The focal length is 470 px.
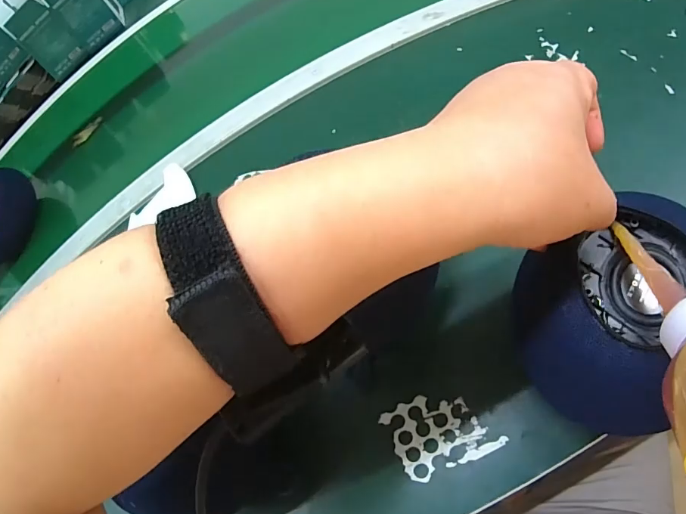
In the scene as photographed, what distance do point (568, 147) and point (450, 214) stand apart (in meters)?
0.051

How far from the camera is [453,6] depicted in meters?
0.443

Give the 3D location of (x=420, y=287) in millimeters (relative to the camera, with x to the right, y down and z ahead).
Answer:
(54, 21, 319)

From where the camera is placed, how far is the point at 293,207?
0.122m

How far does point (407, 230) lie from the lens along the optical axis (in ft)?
0.414

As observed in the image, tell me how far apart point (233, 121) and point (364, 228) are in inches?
15.30

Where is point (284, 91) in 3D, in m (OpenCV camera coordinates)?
(-0.065, -0.172, 0.460)

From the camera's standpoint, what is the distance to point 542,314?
208 millimetres

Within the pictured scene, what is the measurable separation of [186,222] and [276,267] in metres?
0.029

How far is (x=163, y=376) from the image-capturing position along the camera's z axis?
0.117 metres

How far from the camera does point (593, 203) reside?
14.4cm

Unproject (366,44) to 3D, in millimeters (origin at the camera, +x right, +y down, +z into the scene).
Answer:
(17, -224, 453)

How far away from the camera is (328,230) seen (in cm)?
12.3

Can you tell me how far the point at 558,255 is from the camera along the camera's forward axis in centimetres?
20.5

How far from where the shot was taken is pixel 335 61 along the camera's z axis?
0.455 metres
